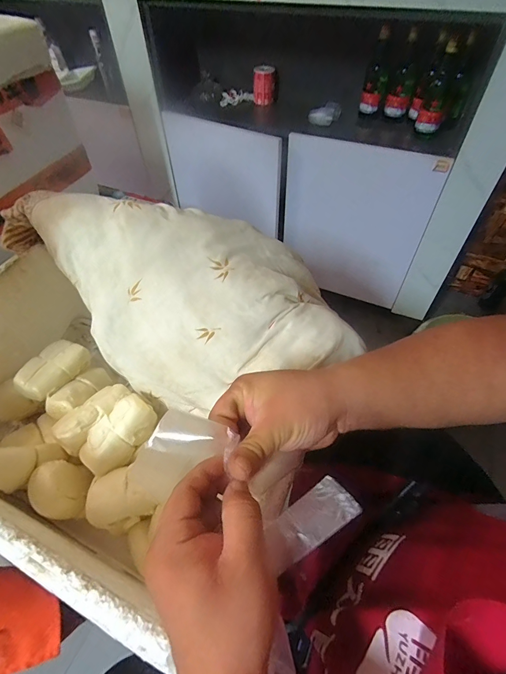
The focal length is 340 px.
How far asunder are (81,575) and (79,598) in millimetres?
15

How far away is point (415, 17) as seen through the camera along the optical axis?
0.698 m

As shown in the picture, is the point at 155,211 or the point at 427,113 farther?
the point at 427,113

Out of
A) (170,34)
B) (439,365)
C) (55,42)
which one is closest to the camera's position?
(439,365)

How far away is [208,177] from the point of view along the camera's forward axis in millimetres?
1075

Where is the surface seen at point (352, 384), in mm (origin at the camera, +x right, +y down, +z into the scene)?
(84, 40, 286)

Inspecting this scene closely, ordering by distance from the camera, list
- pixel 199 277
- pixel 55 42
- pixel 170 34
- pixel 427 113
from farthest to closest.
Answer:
pixel 55 42
pixel 170 34
pixel 427 113
pixel 199 277

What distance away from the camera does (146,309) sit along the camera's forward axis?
43.6 centimetres

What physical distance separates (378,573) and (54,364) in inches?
20.05

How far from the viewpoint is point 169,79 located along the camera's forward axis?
38.76 inches

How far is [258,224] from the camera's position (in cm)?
113.4

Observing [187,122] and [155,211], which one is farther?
[187,122]

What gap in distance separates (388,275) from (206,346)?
2.665ft

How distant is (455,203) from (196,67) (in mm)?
812

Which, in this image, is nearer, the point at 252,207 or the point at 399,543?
the point at 399,543

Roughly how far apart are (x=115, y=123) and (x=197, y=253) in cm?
90.7

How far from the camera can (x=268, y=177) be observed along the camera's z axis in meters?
0.949

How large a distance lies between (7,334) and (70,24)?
125.1 cm

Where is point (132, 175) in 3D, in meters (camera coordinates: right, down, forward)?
(-0.414, -0.553, 1.166)

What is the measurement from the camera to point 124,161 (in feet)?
3.729

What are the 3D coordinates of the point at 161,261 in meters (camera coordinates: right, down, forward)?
(-0.118, -0.097, 0.436)

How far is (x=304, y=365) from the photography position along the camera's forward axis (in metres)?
0.387

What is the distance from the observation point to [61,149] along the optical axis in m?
0.778
